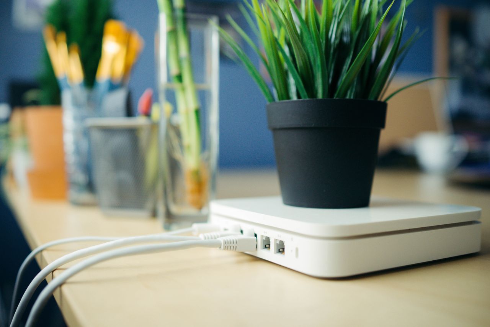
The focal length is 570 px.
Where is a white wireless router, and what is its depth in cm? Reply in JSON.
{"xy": [351, 234], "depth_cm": 39.2}
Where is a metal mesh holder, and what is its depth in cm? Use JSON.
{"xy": [124, 165], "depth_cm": 65.5}
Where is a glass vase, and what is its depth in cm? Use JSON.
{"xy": [188, 115], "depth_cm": 58.3}
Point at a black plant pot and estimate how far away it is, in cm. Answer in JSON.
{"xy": [325, 150], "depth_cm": 45.0}
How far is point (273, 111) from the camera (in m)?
0.470
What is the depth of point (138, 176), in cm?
65.1
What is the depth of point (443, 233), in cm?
43.0
